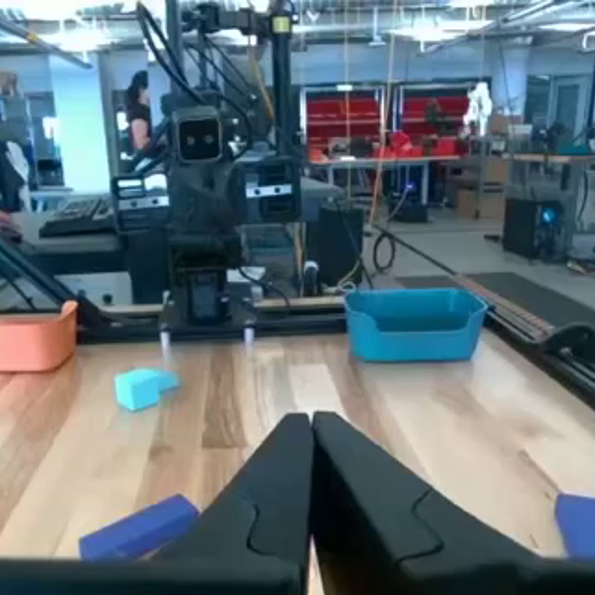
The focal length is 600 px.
What is the vertical displacement of the blue block at x=586, y=534 from the gripper axis in the end effector's frame in millimetres?
Roughly 187 millimetres down.

Sideways, where's the blue block at x=586, y=534 compared to the fingertips in millimetres?
I'd say 195 millimetres to the right.

Report the distance the blue block at x=586, y=534 lies ahead of the fingertips along the gripper's heading. Use millimetres.
205 millimetres in the pointing direction.

